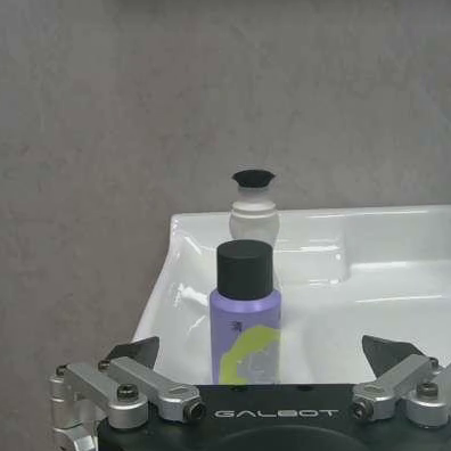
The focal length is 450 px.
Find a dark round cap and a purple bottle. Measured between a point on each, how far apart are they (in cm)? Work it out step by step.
Dark round cap: pixel (243, 260), depth ≈ 27.1 cm
Purple bottle: pixel (245, 300), depth ≈ 27.3 cm
Offset across the image ≈ 2.4 cm
Depth offset = 27.3 - 27.1 = 0.2 cm
Total distance = √(offset across the image² + depth offset²) = √(2.4² + 0.2²) = 2.4 cm
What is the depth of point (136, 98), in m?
0.53
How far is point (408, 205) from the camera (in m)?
0.57
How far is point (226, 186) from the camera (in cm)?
56.3
